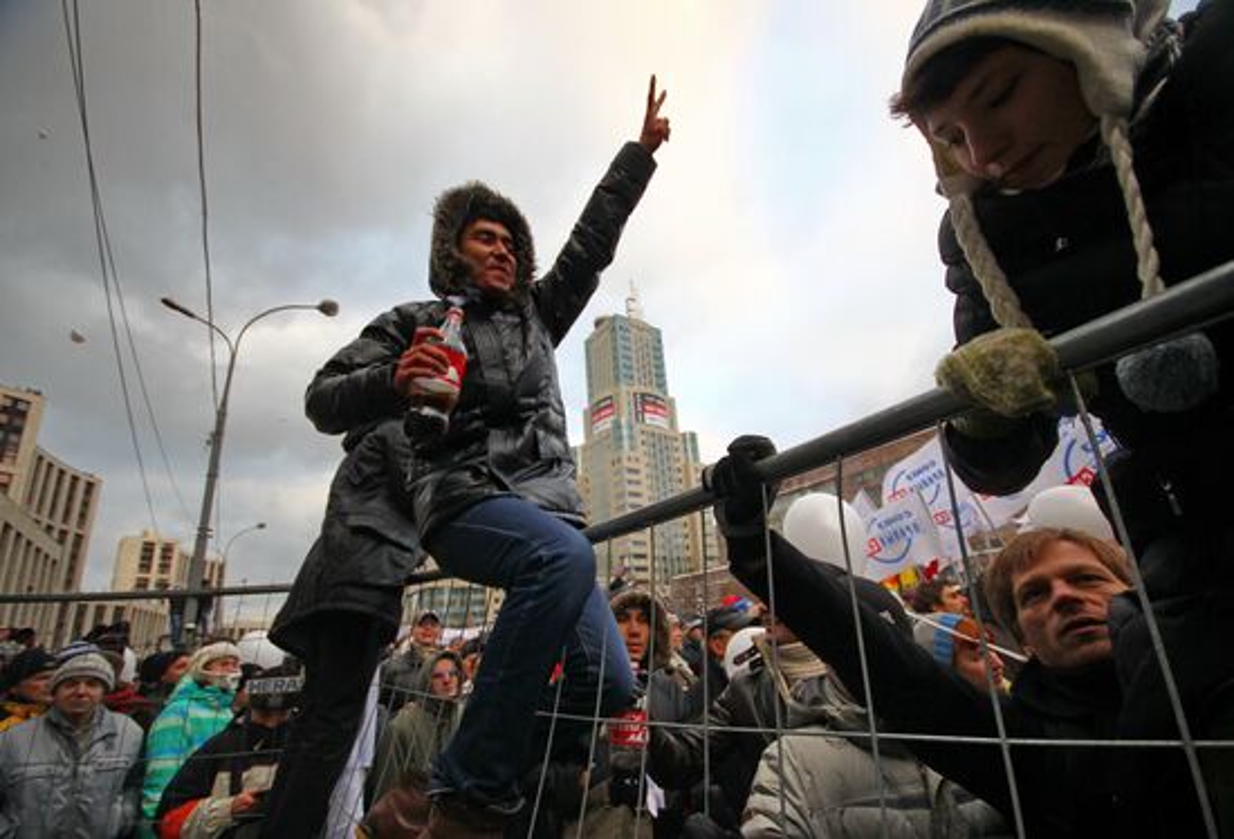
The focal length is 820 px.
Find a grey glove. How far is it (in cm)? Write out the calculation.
Pixel: (1004, 373)
Edges: (934, 371), (1060, 375)
Size in pixels = √((1060 − 934)² + (375 − 371)²) = 126 px
Physical size ≈ 13.6 cm
Depth = focal length × physical size ÷ size in pixels = 820 × 13.6 ÷ 126 = 88.5 cm
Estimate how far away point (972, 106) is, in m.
1.02
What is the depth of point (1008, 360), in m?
0.89
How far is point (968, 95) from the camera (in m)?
1.02
